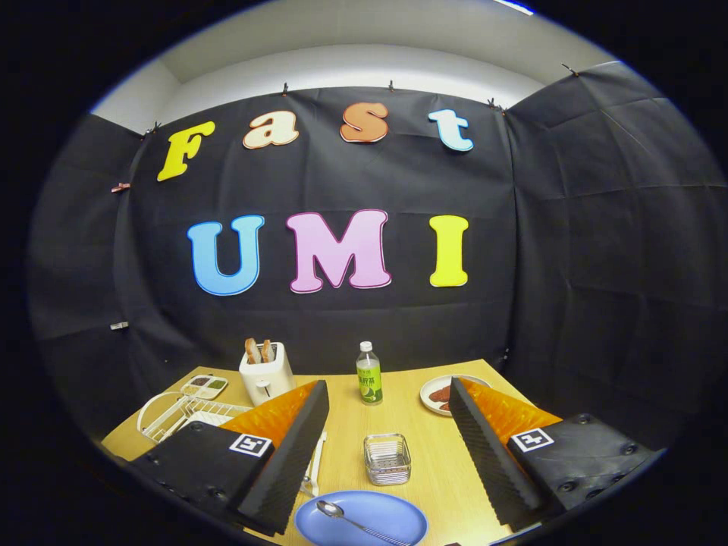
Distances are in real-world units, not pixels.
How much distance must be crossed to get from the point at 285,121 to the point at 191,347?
1077 millimetres

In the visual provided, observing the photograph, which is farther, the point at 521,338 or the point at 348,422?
the point at 521,338

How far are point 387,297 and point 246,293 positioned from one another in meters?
0.481

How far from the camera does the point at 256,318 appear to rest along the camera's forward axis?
0.785m

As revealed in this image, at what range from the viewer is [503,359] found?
0.933 metres

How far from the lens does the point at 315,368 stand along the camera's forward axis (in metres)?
0.815

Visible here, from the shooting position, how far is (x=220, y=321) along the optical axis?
0.772 m

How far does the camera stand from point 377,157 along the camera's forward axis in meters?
0.822

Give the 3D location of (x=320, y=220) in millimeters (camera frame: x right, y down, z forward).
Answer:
(-146, -199, 794)

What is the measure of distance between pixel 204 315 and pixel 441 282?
2.909ft

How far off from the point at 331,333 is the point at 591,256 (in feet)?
3.209

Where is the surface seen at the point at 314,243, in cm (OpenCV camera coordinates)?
(-16.3, -11.2, 79.3)

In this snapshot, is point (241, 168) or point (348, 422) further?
point (241, 168)

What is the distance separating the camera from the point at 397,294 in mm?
838

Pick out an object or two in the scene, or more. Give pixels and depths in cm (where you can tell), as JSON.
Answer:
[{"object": "wooden table", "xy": [429, 425], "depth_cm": 45.9}, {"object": "white toaster", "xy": [265, 374], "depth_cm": 51.2}, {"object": "white dish rack", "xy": [181, 412]}, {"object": "green-labelled bottle", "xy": [369, 374], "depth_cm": 55.1}, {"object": "metal spoon", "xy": [331, 509]}, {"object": "small tray", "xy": [205, 387], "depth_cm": 59.8}]

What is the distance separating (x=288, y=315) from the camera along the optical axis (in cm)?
79.5

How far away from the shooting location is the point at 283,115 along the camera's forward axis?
0.767 metres
